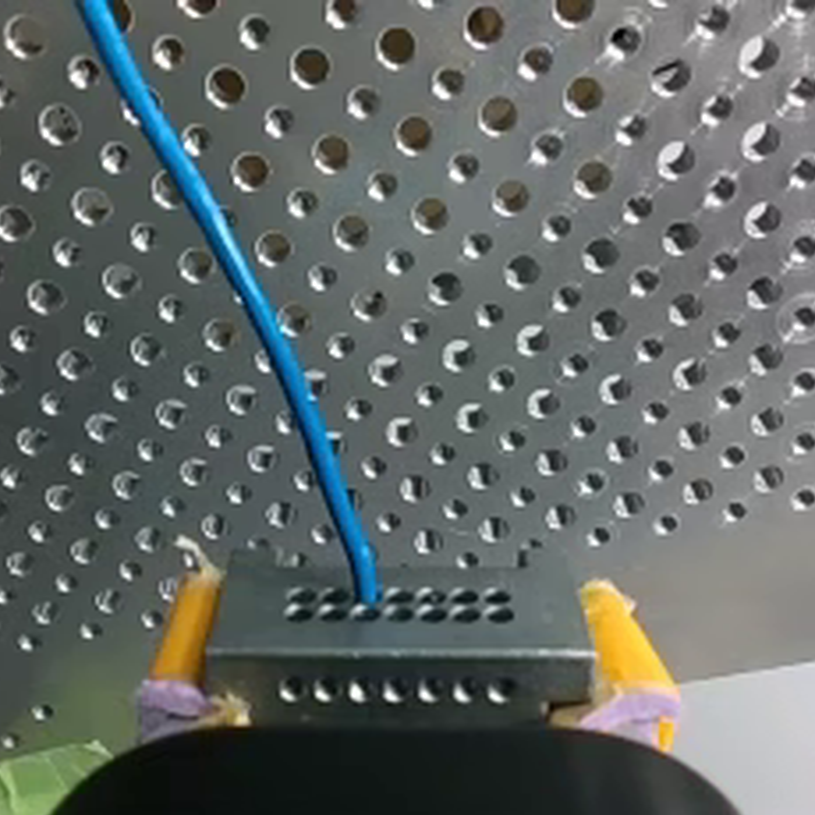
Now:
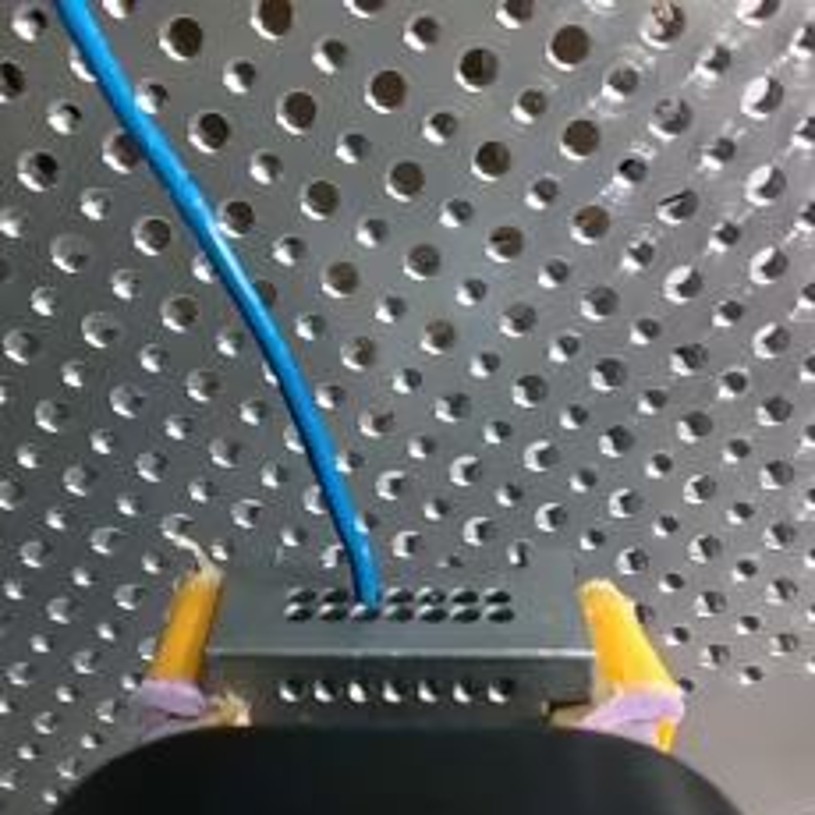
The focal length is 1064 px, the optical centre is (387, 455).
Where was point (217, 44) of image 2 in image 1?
out of view
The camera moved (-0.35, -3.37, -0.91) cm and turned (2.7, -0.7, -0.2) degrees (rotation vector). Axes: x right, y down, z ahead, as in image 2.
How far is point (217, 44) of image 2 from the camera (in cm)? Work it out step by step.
Match in image 1: out of view, so can't triangulate
Depth ≈ 22.3 cm
